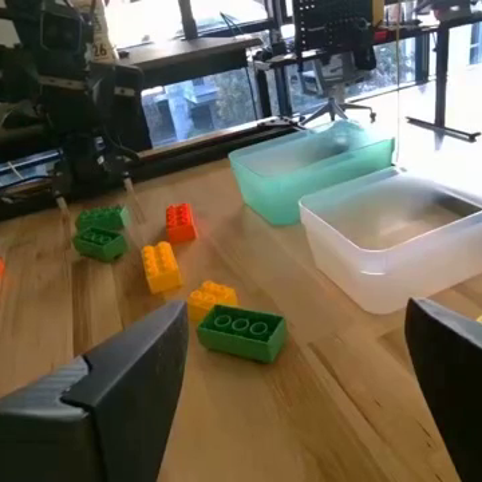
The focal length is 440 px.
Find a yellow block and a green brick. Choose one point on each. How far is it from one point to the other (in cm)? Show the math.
Yellow block: pixel (158, 256), depth ~ 45.6 cm
Green brick: pixel (244, 334), depth ~ 32.9 cm
Gap across the image ~ 10.9 cm
Depth gap = 45.6 - 32.9 = 12.7 cm
Total distance = sqrt(gap across the image**2 + depth gap**2) = sqrt(10.9**2 + 12.7**2) = 16.7 cm
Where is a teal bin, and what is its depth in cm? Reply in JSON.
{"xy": [300, 176], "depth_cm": 48.9}
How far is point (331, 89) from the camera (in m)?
3.44
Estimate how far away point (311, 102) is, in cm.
350.1
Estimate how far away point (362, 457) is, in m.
0.25
